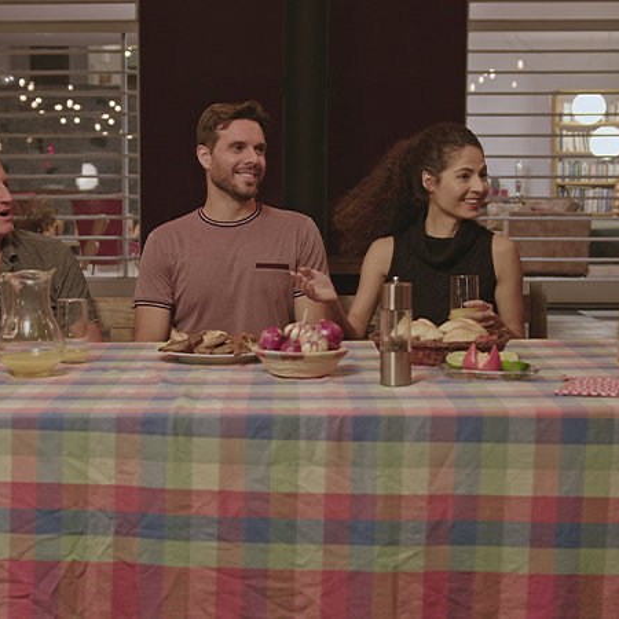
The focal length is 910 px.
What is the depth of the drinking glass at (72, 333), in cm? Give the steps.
Opposite edges: (72, 298), (74, 363)
Physical size ~ 14.0 cm
Apparent size = sqrt((74 - 72)**2 + (363 - 298)**2) = 65 px
Depth = focal length * physical size / apparent size = 910 * 14.0 / 65 = 196.0 cm
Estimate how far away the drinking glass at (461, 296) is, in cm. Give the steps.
Opposite edges: (464, 274), (463, 316)
Physical size ~ 10.0 cm
Apparent size = sqrt((464 - 463)**2 + (316 - 274)**2) = 42 px
Depth = focal length * physical size / apparent size = 910 * 10.0 / 42 = 216.7 cm
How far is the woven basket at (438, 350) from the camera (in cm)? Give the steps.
Opposite edges: (370, 339), (509, 336)
Physical size ~ 29.8 cm
Apparent size = sqrt((509 - 370)**2 + (339 - 336)**2) = 139 px
Depth = focal length * physical size / apparent size = 910 * 29.8 / 139 = 195.1 cm
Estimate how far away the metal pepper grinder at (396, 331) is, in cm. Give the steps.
Opposite edges: (395, 277), (395, 387)
Physical size ~ 21.0 cm
Apparent size = 387 - 277 = 110 px
Depth = focal length * physical size / apparent size = 910 * 21.0 / 110 = 173.7 cm
